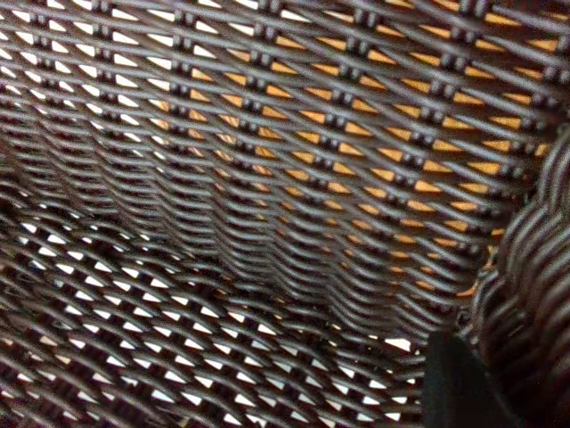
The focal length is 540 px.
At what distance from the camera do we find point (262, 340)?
0.653 feet

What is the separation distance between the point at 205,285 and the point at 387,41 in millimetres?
117

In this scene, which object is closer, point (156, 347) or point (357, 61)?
point (357, 61)

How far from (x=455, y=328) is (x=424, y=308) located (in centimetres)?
1.2

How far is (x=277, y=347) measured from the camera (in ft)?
0.644

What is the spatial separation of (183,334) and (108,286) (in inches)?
1.55

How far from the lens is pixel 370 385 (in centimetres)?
18.5

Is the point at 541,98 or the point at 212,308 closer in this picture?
the point at 541,98

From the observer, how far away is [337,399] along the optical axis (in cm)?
18.3

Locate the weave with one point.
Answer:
[222,222]

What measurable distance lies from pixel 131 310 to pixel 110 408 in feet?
0.122

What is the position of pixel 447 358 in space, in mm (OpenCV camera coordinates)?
(33, 28, 107)

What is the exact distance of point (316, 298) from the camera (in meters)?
0.196

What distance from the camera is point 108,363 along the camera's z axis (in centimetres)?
20.0

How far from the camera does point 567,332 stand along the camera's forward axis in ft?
0.361

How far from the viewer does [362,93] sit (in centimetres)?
15.1

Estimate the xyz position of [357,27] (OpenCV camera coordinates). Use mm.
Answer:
(20, -51, 144)
